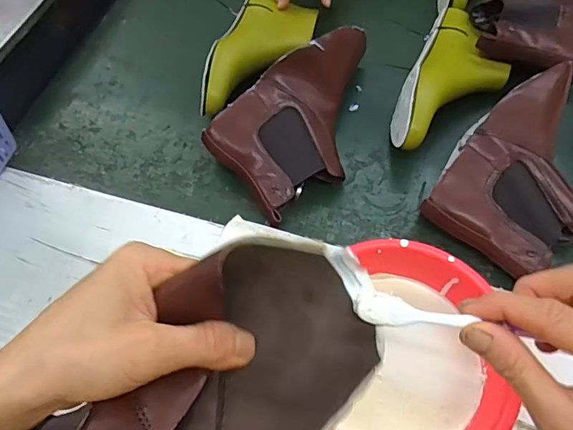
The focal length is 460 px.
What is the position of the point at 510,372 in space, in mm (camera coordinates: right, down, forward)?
(119, 84, 243)

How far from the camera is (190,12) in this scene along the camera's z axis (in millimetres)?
794

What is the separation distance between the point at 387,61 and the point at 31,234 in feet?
1.731

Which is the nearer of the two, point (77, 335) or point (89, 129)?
point (77, 335)

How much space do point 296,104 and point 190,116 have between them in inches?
6.79

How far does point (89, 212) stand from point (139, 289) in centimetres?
33.0

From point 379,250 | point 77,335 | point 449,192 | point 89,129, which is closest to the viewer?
point 77,335

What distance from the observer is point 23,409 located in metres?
0.210

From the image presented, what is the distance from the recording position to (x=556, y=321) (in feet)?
0.762

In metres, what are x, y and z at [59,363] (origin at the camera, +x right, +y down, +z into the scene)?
(-0.103, 0.068, 0.208)

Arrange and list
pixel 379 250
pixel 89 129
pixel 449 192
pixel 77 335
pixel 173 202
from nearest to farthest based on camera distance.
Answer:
1. pixel 77 335
2. pixel 379 250
3. pixel 449 192
4. pixel 173 202
5. pixel 89 129

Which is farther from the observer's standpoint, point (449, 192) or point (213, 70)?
point (213, 70)

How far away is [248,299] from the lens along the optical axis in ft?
0.845

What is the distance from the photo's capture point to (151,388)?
0.237 m

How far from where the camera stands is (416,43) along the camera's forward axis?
65.4 cm

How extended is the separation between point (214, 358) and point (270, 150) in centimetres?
35.2

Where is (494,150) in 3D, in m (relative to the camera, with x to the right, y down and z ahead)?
(0.235, -0.073, 0.514)

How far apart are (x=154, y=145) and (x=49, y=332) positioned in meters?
0.450

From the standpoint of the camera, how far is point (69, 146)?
2.087 feet

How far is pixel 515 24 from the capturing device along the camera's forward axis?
0.593 meters

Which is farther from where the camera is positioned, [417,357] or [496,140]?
[496,140]

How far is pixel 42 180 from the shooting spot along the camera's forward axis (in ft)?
1.839

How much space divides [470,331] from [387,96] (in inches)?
18.23
